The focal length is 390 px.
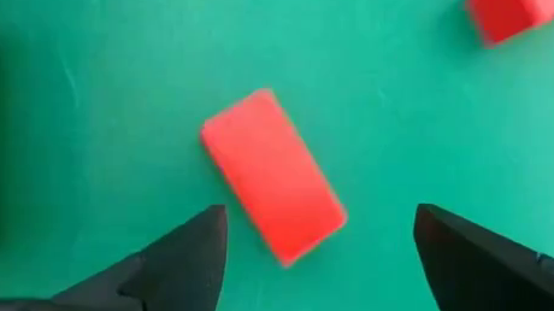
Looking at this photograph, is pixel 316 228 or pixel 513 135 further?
pixel 513 135

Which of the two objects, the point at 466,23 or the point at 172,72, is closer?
the point at 172,72

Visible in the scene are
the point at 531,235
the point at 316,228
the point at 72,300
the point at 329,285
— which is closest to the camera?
the point at 72,300

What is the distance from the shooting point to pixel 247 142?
0.132 m

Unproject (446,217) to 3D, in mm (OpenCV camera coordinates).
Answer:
(41, 15, 94)

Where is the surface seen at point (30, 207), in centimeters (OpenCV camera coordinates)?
(-8.7, 1.8, 13.8)

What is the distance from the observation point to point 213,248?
90 mm

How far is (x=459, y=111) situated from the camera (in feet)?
0.574

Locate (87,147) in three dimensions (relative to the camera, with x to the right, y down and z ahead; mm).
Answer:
(-69, -3, 143)

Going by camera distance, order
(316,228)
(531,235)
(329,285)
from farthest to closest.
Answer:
(531,235) > (329,285) > (316,228)

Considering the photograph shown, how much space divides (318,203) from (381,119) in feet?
0.182

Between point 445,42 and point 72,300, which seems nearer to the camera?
point 72,300

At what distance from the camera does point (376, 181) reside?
0.164 meters

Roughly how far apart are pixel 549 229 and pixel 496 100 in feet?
0.215

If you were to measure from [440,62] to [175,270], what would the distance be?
0.153 meters

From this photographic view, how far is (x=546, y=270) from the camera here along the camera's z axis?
0.066m

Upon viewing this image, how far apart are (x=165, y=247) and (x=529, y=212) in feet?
0.564

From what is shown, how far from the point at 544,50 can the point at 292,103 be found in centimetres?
13.2

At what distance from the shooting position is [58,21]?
0.473 ft

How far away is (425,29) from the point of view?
175 mm

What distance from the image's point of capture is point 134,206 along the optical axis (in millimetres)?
145

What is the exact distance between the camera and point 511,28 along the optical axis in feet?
0.560

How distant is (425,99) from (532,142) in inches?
2.33
